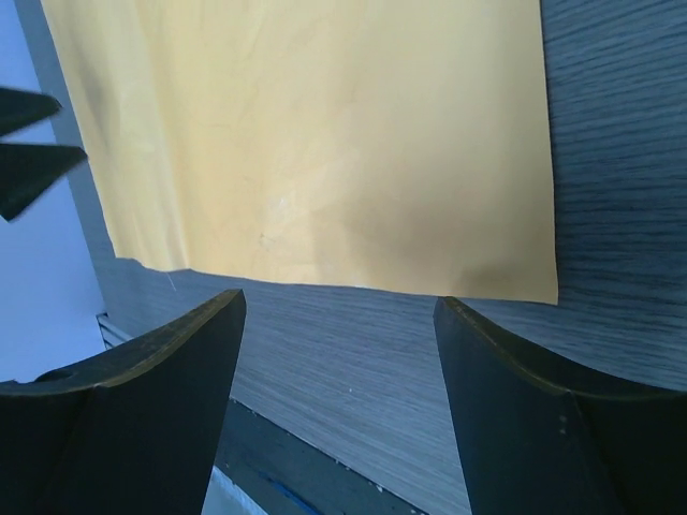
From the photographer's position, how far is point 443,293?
6.63 inches

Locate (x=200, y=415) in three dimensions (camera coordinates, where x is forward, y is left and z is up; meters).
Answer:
(0.109, 0.038, -0.041)

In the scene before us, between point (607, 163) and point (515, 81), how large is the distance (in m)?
0.037

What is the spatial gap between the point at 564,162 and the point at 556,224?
19mm

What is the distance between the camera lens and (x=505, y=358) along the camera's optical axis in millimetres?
89

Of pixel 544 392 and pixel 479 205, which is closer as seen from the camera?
pixel 544 392

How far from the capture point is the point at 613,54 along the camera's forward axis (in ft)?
0.355

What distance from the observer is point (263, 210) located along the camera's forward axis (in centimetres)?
24.2

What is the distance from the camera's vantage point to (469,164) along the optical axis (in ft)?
0.478

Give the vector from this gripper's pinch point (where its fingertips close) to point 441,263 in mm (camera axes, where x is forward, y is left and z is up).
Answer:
(16, -41, 15)

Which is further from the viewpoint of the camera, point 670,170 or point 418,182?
point 418,182

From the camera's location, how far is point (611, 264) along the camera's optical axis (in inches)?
4.79

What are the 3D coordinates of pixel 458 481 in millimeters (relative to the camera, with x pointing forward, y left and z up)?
(189, -52, -102)

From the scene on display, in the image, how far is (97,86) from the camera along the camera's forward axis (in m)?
0.405

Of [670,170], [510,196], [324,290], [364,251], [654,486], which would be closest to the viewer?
[654,486]

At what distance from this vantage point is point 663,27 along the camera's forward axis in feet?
0.328

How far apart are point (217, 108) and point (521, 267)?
0.198 metres

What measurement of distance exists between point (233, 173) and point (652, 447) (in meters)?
0.243

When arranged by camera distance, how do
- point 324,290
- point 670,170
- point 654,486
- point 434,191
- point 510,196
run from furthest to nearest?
point 324,290 > point 434,191 > point 510,196 > point 670,170 > point 654,486

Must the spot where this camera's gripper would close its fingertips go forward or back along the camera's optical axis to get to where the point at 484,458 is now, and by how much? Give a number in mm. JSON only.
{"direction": "back", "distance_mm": 49}

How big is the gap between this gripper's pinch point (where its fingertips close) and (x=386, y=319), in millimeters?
53

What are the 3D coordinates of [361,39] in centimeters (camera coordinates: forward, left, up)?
(16.4, -0.6, 8.6)

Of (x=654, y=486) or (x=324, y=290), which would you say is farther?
(x=324, y=290)

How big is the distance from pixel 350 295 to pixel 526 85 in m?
0.123

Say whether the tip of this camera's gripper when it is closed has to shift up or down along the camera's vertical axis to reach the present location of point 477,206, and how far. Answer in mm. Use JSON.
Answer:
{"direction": "up", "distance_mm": 36}

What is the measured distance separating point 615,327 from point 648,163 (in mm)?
49

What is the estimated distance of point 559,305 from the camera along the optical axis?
13.6cm
